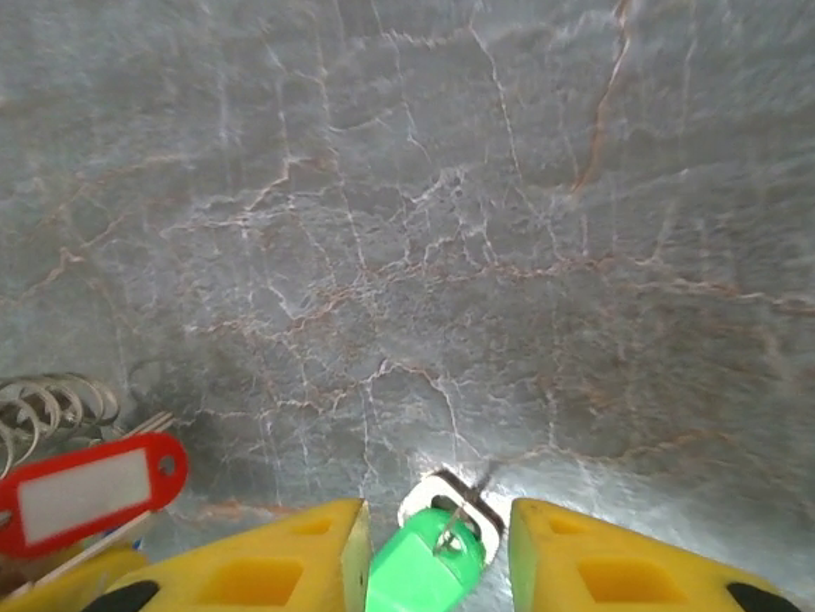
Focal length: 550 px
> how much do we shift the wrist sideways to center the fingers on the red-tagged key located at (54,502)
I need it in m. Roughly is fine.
0.09m left.
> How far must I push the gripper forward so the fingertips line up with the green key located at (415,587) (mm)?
~23mm.
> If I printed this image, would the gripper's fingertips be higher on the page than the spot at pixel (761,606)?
Yes.
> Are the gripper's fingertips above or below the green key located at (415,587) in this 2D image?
Above.
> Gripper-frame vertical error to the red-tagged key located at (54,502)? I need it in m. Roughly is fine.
0.02m down.
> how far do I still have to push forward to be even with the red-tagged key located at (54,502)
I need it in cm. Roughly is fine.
~3cm.
